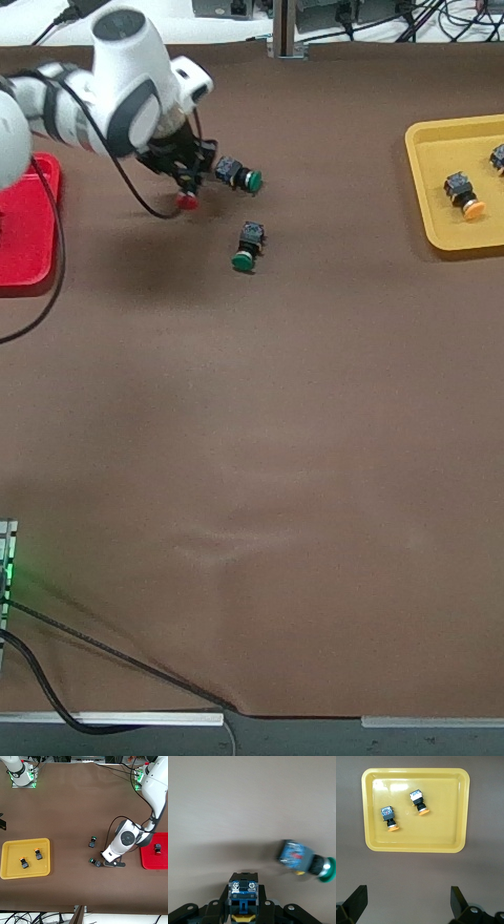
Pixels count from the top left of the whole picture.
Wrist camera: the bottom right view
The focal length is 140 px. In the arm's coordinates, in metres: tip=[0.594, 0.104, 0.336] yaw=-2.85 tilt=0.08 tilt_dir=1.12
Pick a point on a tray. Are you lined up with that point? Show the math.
Tray: pixel (448, 826)
Going straight down, the gripper lands at: (421, 837)
Offset right in the image ≈ 0.094 m
Offset up in the image ≈ 0.040 m
Image right, in the arm's axes = (cos(yaw), sin(yaw)) = (cos(-2.85), sin(-2.85)) = (-0.958, -0.287)
Image up, in the arm's axes = (-sin(yaw), cos(yaw)) = (0.287, -0.958)
Move = offset right * image right + offset up * image up = 0.094 * (-0.958, -0.287) + 0.040 * (0.287, -0.958) = (-0.079, -0.065) m
New position = tip + move = (0.594, 0.104) + (-0.079, -0.065) = (0.515, 0.039) m
Distance to move = sqrt((-0.079)^2 + (-0.065)^2) = 0.102 m
Lined up (within 0.02 m)? 0.102 >= 0.02, so no
